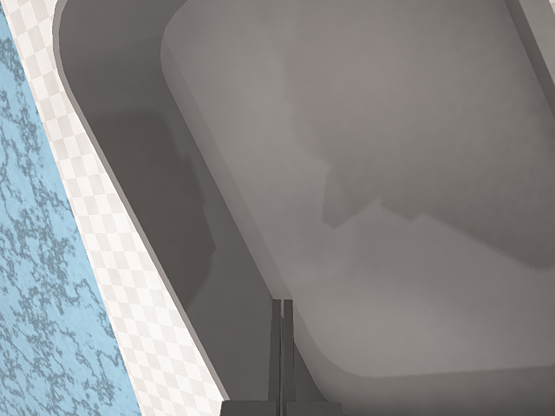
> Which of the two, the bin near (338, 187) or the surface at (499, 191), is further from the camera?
I'd go with the bin near (338, 187).
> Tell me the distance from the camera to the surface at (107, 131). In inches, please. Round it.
The surface at (107, 131) sits about 6 inches away.
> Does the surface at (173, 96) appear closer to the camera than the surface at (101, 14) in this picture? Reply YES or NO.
NO
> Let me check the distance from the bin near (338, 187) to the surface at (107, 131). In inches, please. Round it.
4 inches
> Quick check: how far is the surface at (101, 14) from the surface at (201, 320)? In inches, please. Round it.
The distance is about 5 inches.
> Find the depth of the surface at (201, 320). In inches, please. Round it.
I'd say 6 inches.
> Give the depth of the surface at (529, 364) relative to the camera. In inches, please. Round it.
I'd estimate 6 inches.
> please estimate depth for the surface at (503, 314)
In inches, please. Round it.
It's about 6 inches away.
